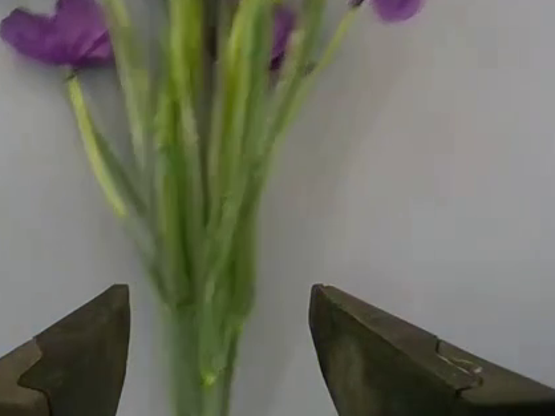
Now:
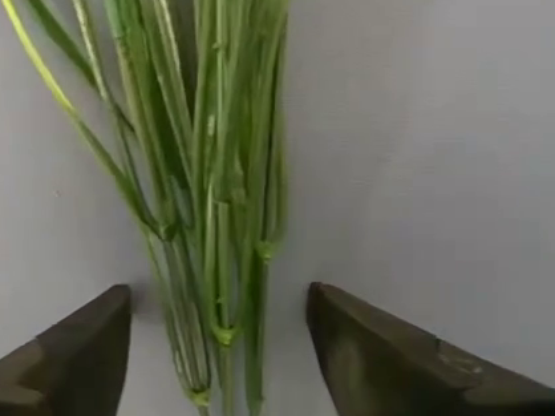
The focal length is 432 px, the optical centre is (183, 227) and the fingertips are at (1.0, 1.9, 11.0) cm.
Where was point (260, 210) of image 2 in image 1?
[239, 295]
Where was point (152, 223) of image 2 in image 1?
[167, 298]
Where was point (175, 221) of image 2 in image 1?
[183, 299]
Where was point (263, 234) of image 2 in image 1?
[239, 310]
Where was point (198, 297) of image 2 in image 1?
[196, 350]
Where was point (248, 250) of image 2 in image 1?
[228, 327]
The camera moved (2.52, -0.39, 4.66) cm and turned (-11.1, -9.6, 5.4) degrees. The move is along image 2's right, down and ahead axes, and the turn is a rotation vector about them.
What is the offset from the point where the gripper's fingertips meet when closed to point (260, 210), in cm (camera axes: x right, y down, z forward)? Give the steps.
Match in image 1: (239, 295)
Lens distortion: small
Corrected for the turn = (239, 295) rotated by (11.1, 9.6, -5.4) degrees = (316, 202)
Shift in x = 316 - 260 = 56 px
Pixels from centre = 316 - 183 = 133 px
Depth = (focal length · move right - pixels from centre · move ahead) / shift = (432 · 2.52 - 133 · 4.66) / 56 = (1088.64 - 619.78) / 56 = 468.86 / 56 = 8.4 cm
Right of the camera = (x - centre x) · depth / focal length = (260 - 183) · 8.4 / 432 = 1.5 cm
Down from the camera = (y - centre y) · depth / focal length = (210 - 227) · 8.4 / 432 = -0.3 cm
Offset = (right, down, depth) - fingertips = (1.5, -0.3, 8.4) - (1.0, 1.9, 11.0) = (0.5, -2.2, -2.6) cm
Is that point where the fingertips would close? no
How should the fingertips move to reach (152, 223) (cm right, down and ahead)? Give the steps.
Match in image 1: (167, 298)
Lens distortion: small
Corrected for the turn = (167, 298) rotated by (11.1, 9.6, -5.4) degrees = (242, 212)
Shift in x = 242 - 152 = 90 px
Pixels from centre = 242 - 183 = 59 px
Depth = (focal length · move right - pixels from centre · move ahead) / shift = (432 · 2.52 - 59 · 4.66) / 90 = (1088.64 - 274.94) / 90 = 813.7 / 90 = 9.0 cm
Right of the camera = (x - centre x) · depth / focal length = (152 - 183) · 9.0 / 432 = -0.6 cm
Down from the camera = (y - centre y) · depth / focal length = (223 - 227) · 9.0 / 432 = -0.1 cm
Offset = (right, down, depth) - fingertips = (-0.6, -0.1, 9.0) - (1.0, 1.9, 11.0) = (-1.6, -2.0, -2.0) cm
Is that point where the fingertips would close? no
